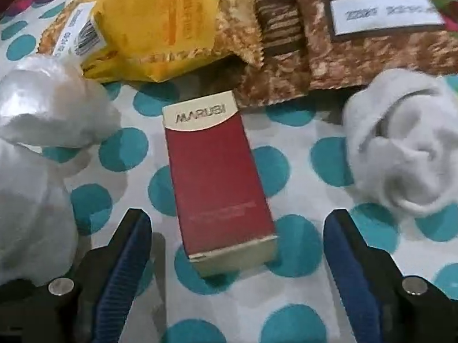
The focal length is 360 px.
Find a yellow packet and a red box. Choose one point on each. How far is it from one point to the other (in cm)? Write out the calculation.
Yellow packet: at (172, 8), depth ~ 15.1 cm
Red box: at (224, 213), depth ~ 10.6 cm
Offset across the image ~ 8.3 cm
Depth offset = 15.1 - 10.6 = 4.5 cm
Distance = sqrt(offset across the image**2 + depth offset**2) = sqrt(8.3**2 + 4.5**2) = 9.4 cm
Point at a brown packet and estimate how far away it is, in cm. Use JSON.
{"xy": [368, 18], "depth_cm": 13.5}
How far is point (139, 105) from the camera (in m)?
0.17
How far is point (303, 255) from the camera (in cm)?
12.3
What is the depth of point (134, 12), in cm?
15.3
